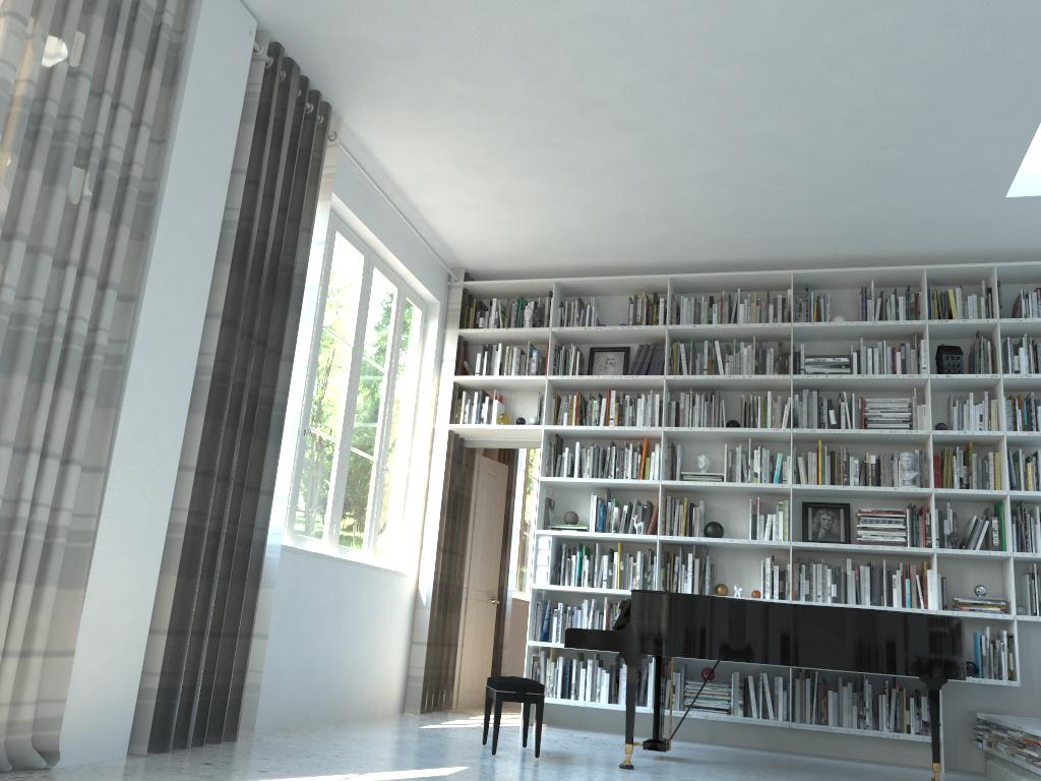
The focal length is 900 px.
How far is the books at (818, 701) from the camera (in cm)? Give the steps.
Edge pixels: (819, 682), (817, 724)
Real size ~ 26.1 cm
Apparent size = sqrt((819 - 817)**2 + (724 - 682)**2) = 42 px
Depth = focal length * real size / apparent size = 900 * 26.1 / 42 = 559.3 cm
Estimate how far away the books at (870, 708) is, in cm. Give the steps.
Edge pixels: (868, 682), (869, 728)
Real size ~ 28.3 cm
Apparent size = sqrt((869 - 868)**2 + (728 - 682)**2) = 46 px
Depth = focal length * real size / apparent size = 900 * 28.3 / 46 = 553.7 cm
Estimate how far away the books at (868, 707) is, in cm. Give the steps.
Edge pixels: (867, 679), (868, 728)
Real size ~ 30.0 cm
Apparent size = sqrt((868 - 867)**2 + (728 - 679)**2) = 49 px
Depth = focal length * real size / apparent size = 900 * 30.0 / 49 = 551.0 cm
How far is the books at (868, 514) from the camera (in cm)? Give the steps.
Edge pixels: (857, 513), (905, 516)
Real size ~ 31.0 cm
Apparent size = sqrt((905 - 857)**2 + (516 - 513)**2) = 48 px
Depth = focal length * real size / apparent size = 900 * 31.0 / 48 = 581.2 cm
